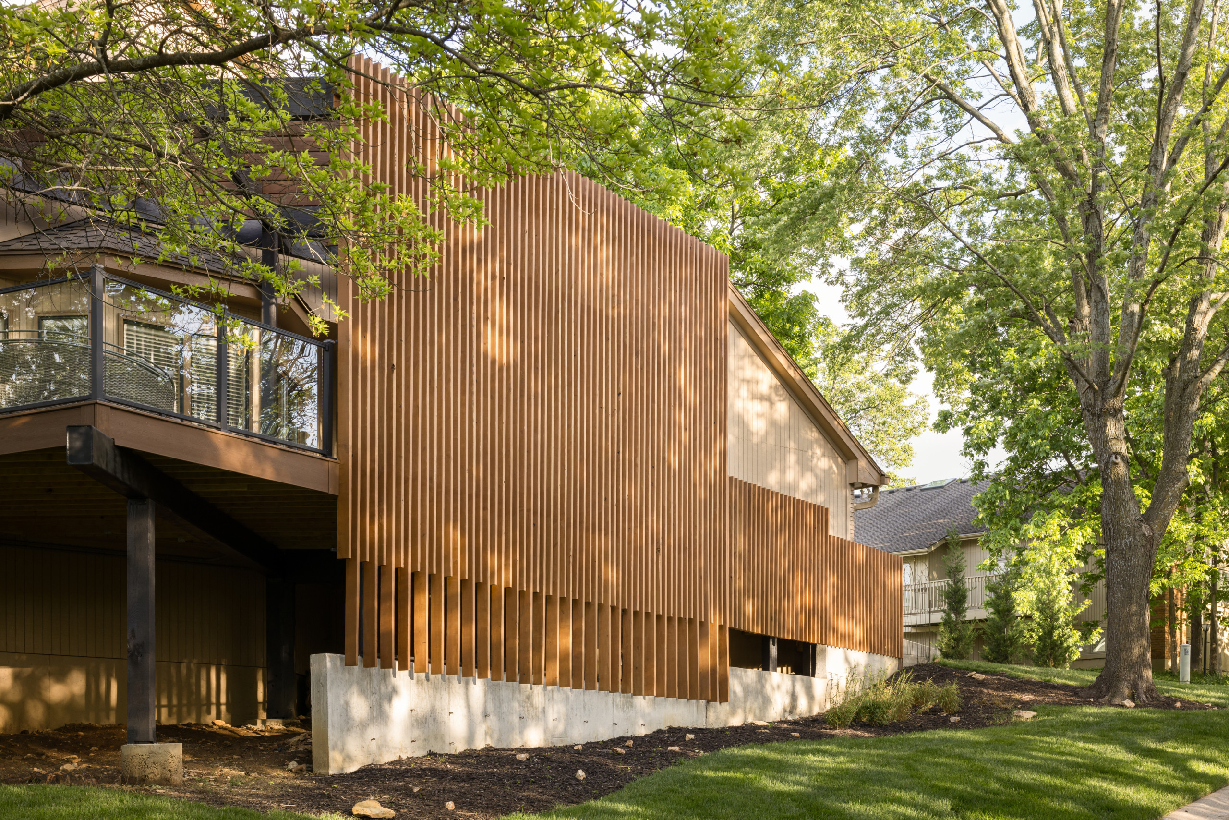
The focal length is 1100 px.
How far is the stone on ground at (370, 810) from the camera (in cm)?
807.0
